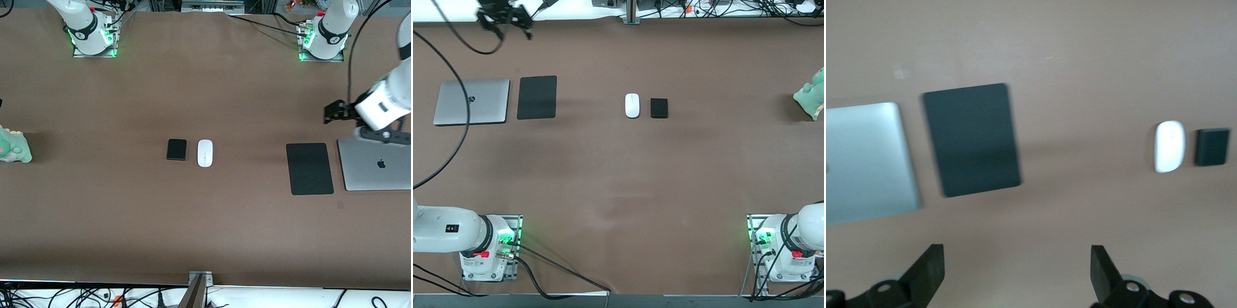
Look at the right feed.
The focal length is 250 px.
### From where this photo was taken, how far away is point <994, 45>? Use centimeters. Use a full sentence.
By my estimate, point <994, 45> is 45.4 cm from the camera.

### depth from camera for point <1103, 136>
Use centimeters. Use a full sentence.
The depth of point <1103, 136> is 52.3 cm.

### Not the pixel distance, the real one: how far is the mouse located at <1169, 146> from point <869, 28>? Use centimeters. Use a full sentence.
Between the mouse located at <1169, 146> and point <869, 28>, the distance is 62.3 cm.

